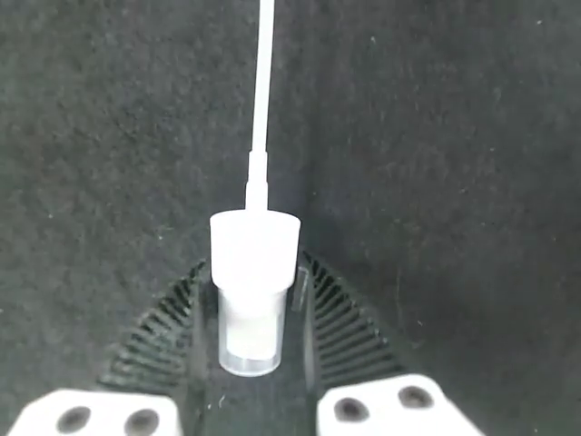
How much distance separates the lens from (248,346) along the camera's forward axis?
11.5 centimetres

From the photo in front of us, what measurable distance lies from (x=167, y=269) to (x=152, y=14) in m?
0.080

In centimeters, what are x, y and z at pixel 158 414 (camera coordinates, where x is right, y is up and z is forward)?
(-2.3, -3.7, 7.6)

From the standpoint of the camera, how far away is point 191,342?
9.5 cm

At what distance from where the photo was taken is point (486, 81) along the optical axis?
12.7 centimetres

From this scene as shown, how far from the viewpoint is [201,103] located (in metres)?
0.129

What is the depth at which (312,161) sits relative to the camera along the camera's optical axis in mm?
133

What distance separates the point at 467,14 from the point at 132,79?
0.336 feet

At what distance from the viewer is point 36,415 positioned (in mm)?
75

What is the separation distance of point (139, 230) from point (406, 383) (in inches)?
3.78

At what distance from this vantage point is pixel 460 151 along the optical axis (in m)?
0.131

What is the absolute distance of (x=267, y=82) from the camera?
12.9cm

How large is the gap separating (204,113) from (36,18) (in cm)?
5.8

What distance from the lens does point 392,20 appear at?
0.123 meters

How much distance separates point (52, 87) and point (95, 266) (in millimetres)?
59

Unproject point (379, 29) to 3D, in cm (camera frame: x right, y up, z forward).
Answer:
(2.8, 5.5, 12.3)

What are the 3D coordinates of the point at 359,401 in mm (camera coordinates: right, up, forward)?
(14, -35, 79)

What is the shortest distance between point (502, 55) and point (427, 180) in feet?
0.141
